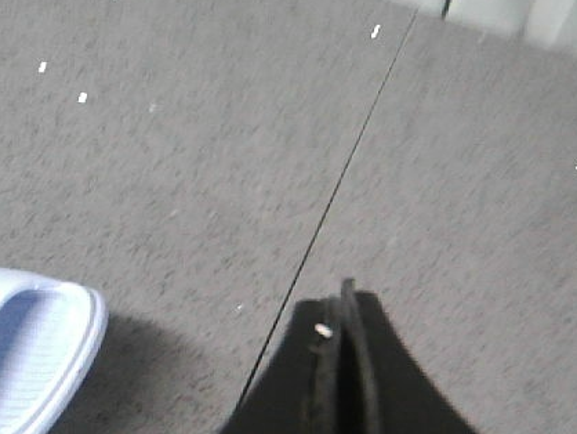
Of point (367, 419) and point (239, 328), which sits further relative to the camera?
point (239, 328)

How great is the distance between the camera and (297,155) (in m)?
0.502

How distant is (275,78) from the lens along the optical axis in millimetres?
543

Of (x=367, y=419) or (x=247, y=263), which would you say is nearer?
(x=367, y=419)

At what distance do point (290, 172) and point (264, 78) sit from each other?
96 millimetres

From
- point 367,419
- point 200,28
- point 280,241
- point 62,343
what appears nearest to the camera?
point 367,419

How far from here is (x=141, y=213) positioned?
471 mm

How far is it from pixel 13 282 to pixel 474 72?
1.269 feet

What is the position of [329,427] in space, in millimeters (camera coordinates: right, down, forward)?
(5, 25, 83)

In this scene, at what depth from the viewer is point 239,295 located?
44.0 cm

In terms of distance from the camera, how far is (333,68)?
21.65 inches

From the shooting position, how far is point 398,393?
8.3 cm

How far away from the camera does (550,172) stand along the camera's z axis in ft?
1.639

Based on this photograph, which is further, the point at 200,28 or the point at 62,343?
the point at 200,28

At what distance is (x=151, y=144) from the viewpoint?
19.82 inches

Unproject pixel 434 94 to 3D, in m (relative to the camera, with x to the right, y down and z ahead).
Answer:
(0.117, -0.098, 0.537)

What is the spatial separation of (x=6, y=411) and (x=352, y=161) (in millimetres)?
280

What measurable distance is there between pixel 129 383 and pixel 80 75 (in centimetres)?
25.4

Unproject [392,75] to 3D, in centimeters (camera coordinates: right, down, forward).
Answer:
(8.6, -11.6, 54.8)

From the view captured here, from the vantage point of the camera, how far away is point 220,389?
1.337ft

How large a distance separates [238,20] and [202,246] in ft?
0.731

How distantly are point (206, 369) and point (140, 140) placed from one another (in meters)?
0.182

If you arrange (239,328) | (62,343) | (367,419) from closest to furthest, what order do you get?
(367,419) → (62,343) → (239,328)
